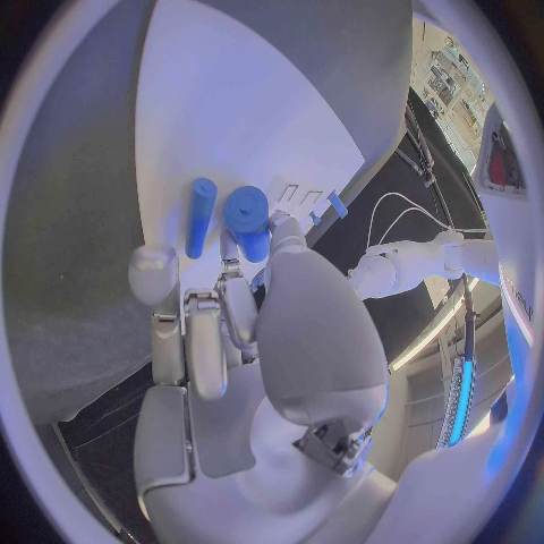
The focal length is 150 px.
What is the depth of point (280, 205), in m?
0.146
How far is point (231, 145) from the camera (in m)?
0.075
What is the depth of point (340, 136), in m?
0.136
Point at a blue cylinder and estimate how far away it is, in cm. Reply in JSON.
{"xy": [204, 192], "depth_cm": 7.4}
